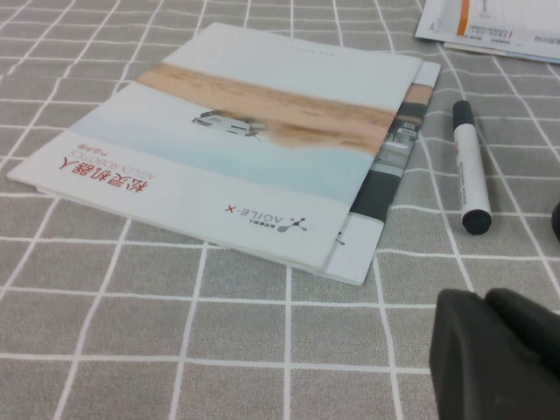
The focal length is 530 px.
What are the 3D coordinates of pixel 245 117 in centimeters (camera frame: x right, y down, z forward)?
(-2.8, -7.4, 40.4)

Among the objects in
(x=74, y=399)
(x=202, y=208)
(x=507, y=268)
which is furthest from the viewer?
(x=202, y=208)

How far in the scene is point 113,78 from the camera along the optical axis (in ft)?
1.537

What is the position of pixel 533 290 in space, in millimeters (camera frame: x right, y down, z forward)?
(124, 37, 265)

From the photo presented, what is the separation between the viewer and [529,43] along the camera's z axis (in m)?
0.475

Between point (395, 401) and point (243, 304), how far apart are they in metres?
0.087

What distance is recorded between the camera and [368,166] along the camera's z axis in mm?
348

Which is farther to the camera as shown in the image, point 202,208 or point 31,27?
point 31,27

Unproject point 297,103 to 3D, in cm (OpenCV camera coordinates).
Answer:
(1.2, -8.7, 41.7)

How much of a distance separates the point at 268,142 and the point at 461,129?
133mm

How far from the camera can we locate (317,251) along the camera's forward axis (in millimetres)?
288

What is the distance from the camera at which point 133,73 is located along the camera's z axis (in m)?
0.475

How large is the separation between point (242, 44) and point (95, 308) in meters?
0.320

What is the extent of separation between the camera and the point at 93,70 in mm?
483

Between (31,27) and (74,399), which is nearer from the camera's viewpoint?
(74,399)

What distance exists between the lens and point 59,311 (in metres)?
0.275

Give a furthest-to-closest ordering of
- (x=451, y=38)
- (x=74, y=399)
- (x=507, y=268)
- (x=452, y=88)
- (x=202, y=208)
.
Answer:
(x=451, y=38)
(x=452, y=88)
(x=202, y=208)
(x=507, y=268)
(x=74, y=399)

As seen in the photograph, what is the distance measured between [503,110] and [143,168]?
10.52 inches

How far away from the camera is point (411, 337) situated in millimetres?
248

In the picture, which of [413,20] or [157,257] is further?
[413,20]

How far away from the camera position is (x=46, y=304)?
280mm

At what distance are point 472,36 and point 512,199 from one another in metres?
0.233

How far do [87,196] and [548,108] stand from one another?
1.101 ft
